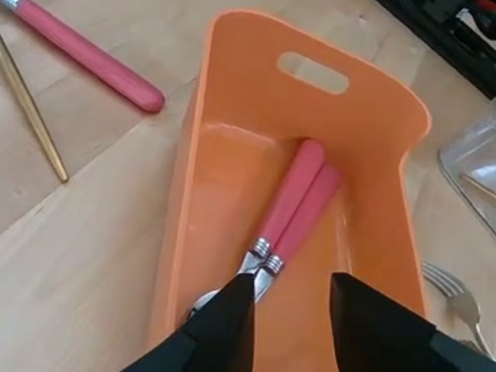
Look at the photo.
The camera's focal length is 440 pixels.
> Say the move that gets the fingers lined up with the orange tray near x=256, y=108. Measure in centimetres.
Left by 0.7 cm and up by 2.3 cm
> how far forward must the claw go to be level with the orange tray
Measure in centimetres.
18.5 cm
